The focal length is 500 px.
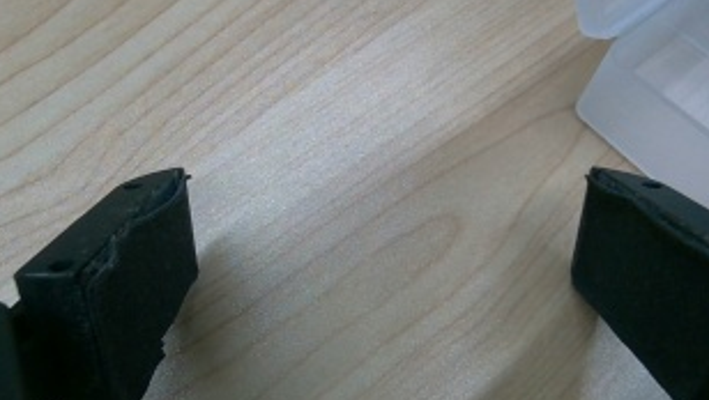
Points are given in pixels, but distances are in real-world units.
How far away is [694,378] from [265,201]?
81 millimetres

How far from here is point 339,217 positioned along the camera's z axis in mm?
107

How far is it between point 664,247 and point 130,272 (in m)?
0.078

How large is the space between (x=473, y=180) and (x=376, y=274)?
0.102ft

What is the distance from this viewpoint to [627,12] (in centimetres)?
10.3

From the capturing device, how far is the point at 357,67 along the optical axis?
0.407 ft

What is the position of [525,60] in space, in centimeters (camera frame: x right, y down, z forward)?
(4.3, -3.5, 12.7)

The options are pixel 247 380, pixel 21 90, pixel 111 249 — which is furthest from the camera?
pixel 21 90

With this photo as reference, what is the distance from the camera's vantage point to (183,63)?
0.123 m

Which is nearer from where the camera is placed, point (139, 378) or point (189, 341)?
point (139, 378)

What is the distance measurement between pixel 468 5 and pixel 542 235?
6.7 cm

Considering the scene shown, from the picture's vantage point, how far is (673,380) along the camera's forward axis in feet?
0.234

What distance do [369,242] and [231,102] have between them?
4.8cm

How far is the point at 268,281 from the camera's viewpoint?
3.94 inches

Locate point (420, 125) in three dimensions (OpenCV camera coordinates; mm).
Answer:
(15, -17, 117)

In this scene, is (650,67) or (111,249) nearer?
(111,249)

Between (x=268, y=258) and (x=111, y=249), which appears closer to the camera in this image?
(x=111, y=249)

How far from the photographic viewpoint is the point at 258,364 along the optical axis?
0.093 m

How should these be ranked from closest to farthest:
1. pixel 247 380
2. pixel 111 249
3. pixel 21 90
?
pixel 111 249, pixel 247 380, pixel 21 90

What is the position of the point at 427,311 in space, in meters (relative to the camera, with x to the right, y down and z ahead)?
(0.014, 0.022, 0.098)

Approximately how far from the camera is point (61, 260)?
0.064 meters

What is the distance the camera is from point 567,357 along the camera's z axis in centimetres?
9.5

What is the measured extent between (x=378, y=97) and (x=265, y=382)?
0.069 meters
